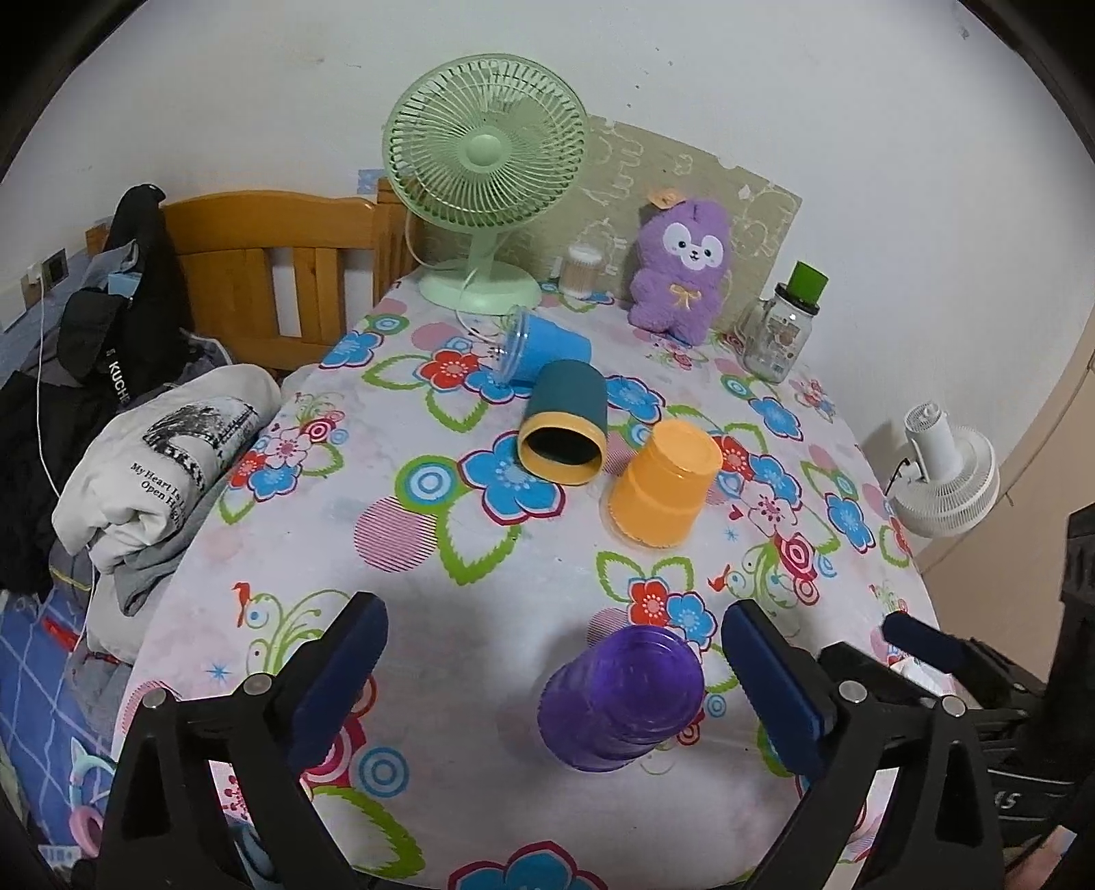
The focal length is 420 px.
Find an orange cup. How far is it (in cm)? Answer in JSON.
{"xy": [655, 502], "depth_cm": 27.4}
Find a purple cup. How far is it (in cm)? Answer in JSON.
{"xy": [633, 690], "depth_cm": 15.0}
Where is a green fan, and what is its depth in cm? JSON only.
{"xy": [484, 143], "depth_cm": 31.0}
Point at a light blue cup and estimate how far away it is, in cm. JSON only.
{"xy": [538, 341], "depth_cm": 36.4}
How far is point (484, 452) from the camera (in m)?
0.336
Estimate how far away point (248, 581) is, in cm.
21.1
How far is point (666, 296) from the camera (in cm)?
52.7
